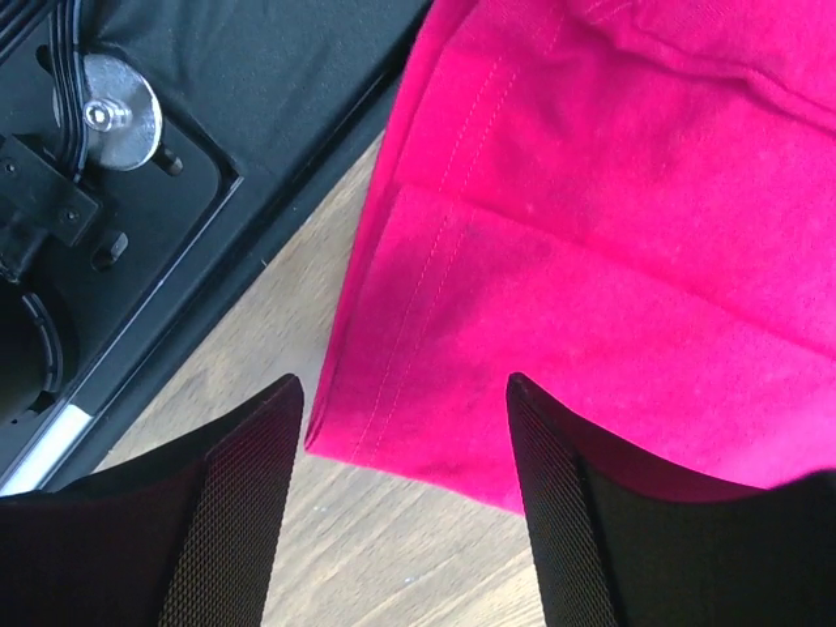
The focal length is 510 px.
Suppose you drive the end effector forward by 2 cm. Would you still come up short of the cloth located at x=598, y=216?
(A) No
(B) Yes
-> B
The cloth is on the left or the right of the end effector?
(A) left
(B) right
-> B
